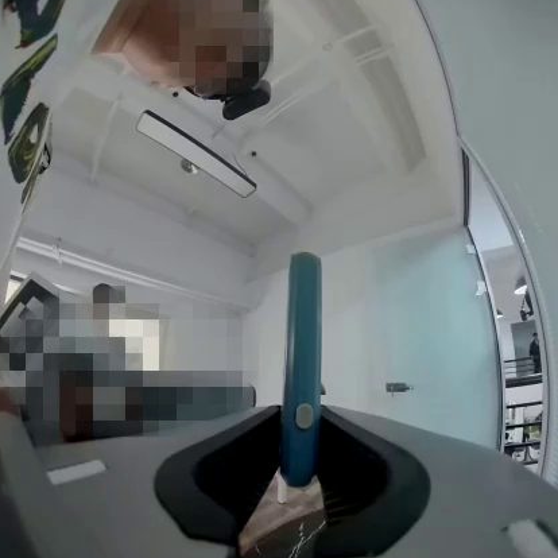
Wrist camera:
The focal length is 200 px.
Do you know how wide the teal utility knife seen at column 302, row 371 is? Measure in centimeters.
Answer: ~1.6 cm
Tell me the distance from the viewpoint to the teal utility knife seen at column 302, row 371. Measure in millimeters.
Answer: ~88 mm
